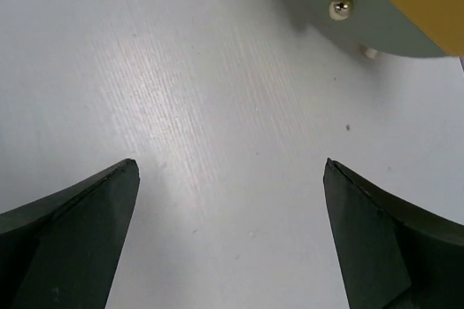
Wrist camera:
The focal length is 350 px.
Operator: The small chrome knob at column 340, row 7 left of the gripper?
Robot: No
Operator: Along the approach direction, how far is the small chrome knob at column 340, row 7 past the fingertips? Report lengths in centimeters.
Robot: Around 20.2cm
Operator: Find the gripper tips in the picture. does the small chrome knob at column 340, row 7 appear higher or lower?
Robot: Higher
